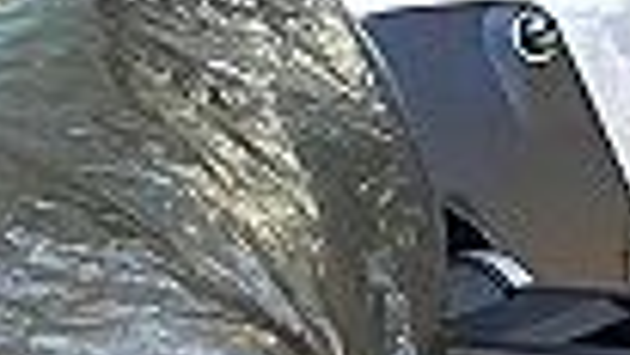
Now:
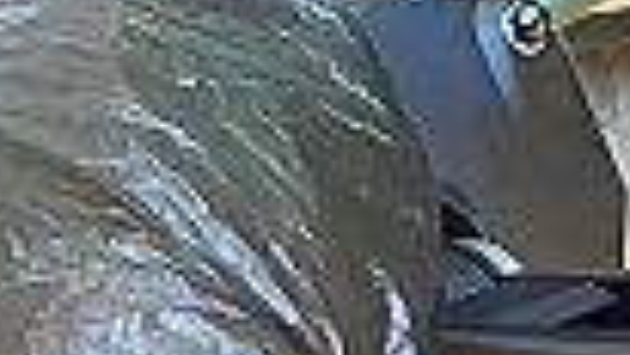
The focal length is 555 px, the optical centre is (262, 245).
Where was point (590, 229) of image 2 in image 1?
[600, 241]
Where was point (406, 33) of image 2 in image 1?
[413, 44]
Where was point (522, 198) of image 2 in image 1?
[531, 210]
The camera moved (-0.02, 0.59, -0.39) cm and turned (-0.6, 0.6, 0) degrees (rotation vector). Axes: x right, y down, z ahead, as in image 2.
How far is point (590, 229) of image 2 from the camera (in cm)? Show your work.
Match in image 1: (600, 241)
Lens distortion: small
With the camera's turn undone = (600, 241) rotated by (0.6, -0.6, 0) degrees = (592, 235)
Shift in y = 235 - 229 = 6 px, too small to triangulate
Depth: about 56.2 cm
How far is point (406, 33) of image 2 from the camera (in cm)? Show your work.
Match in image 1: (413, 44)
Lens distortion: small
With the camera's turn undone = (413, 44) rotated by (0.6, -0.6, 0) degrees = (407, 38)
Shift in y = 38 - 33 = 5 px, too small to triangulate
Depth: about 53.6 cm
